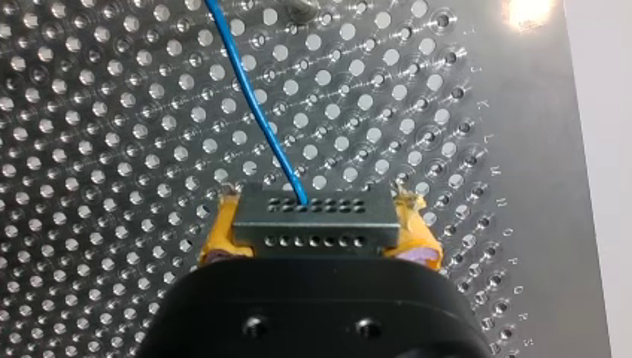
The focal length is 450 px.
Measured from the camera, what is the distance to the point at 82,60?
11.74 inches

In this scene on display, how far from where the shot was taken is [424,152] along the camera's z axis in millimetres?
291

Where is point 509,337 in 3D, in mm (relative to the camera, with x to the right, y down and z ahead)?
(136, 104, 320)

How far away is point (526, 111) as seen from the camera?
278 mm

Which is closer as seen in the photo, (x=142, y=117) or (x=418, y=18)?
(x=418, y=18)

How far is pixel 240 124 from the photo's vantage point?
0.300 metres

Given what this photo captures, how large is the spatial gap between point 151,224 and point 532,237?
26.6 cm

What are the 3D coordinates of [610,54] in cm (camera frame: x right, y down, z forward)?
(18.2, -8.5, 28.0)

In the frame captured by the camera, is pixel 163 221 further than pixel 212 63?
Yes

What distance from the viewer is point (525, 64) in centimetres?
27.0

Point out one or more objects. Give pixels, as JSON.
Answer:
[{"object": "blue cable", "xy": [252, 100]}, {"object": "grey connector", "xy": [313, 217]}]

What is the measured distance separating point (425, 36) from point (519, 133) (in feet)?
0.276

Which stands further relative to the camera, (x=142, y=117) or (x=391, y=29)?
(x=142, y=117)

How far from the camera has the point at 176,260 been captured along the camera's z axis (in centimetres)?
33.5

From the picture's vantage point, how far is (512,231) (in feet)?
0.982

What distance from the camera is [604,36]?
10.91 inches

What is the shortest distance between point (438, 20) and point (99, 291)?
313mm

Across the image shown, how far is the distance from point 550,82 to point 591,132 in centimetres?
5.1
